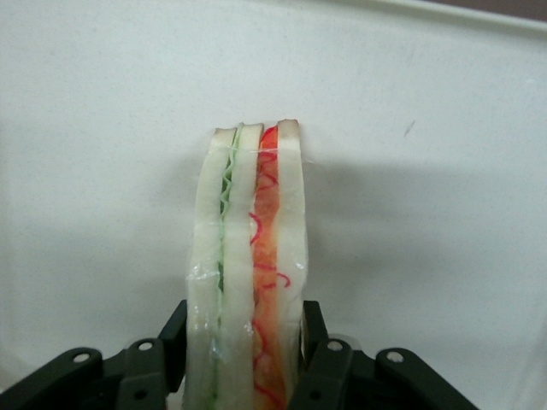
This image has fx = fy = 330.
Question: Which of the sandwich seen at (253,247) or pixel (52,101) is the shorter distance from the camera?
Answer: the sandwich seen at (253,247)

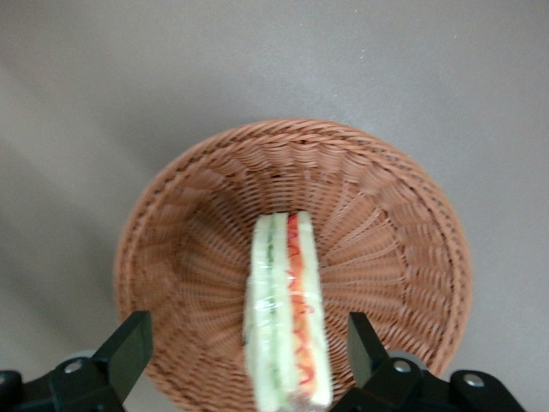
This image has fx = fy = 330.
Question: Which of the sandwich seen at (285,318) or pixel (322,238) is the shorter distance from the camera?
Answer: the sandwich seen at (285,318)

